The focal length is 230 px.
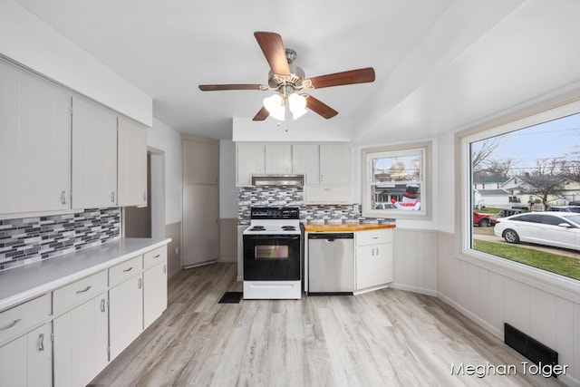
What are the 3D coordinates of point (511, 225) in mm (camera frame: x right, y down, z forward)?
(2172, 311, 2264)

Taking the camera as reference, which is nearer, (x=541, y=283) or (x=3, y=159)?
(x=3, y=159)

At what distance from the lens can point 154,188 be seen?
3559mm

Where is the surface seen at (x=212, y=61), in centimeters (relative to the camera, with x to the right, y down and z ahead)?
(-64, -109, 190)

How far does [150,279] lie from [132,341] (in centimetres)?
50

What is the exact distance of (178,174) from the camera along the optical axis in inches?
157

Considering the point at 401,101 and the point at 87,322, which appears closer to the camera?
the point at 87,322

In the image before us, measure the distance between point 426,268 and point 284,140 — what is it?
2699 mm

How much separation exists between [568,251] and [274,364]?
2.46 meters

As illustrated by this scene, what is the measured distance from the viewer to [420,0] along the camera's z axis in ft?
4.28

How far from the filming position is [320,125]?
11.3ft

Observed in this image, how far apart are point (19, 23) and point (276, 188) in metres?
2.91

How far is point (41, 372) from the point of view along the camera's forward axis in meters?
1.24

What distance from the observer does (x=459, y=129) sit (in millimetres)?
2764

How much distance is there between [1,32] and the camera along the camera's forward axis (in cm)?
127

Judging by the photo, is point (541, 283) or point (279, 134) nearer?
point (541, 283)

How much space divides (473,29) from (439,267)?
2.86m

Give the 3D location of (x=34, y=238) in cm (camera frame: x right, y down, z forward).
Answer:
(-188, 33, 170)

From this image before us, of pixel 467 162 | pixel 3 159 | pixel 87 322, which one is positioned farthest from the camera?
pixel 467 162

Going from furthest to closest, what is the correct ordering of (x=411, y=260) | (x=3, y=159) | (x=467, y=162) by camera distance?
(x=411, y=260) > (x=467, y=162) > (x=3, y=159)

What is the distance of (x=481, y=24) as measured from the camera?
111cm

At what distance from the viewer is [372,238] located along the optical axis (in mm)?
3223

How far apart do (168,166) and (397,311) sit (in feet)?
12.5
